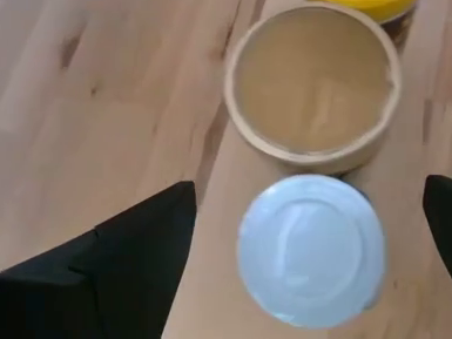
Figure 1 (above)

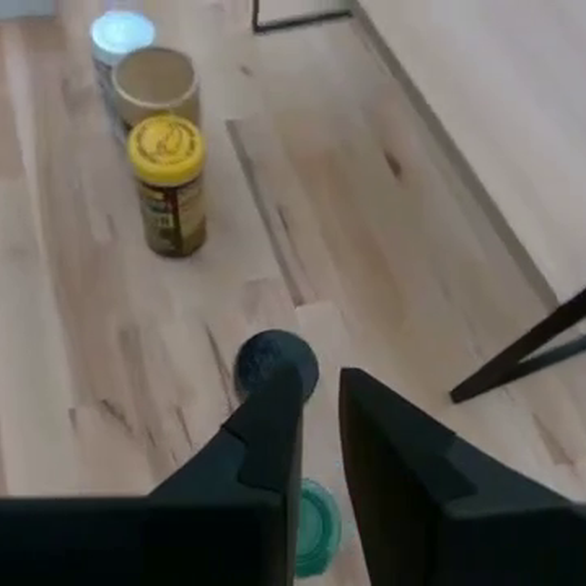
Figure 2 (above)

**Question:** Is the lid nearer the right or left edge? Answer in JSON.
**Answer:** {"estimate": "left"}

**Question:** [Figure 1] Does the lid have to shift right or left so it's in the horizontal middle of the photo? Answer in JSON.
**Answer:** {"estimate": "left"}

